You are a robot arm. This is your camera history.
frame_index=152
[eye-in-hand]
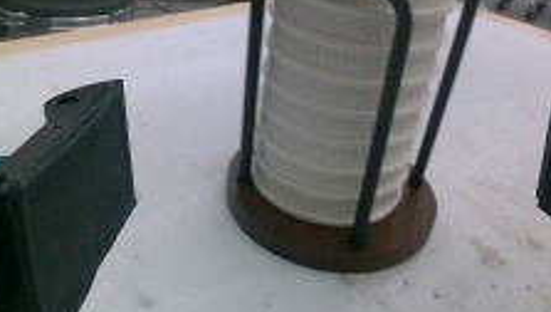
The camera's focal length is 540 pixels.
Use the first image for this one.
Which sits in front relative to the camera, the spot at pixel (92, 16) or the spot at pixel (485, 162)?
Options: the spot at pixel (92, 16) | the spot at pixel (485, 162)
the spot at pixel (485, 162)
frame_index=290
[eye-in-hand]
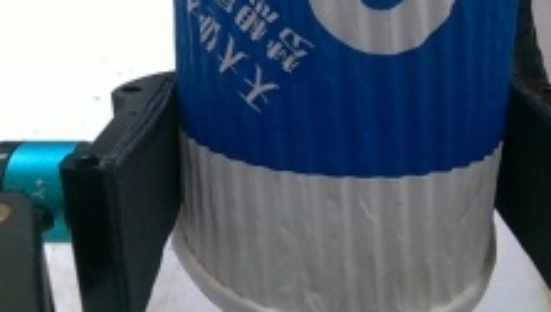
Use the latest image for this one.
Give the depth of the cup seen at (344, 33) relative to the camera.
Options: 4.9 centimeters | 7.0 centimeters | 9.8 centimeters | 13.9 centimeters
7.0 centimeters
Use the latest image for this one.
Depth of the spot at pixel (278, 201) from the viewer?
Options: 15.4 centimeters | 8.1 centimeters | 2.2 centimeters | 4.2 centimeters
8.1 centimeters
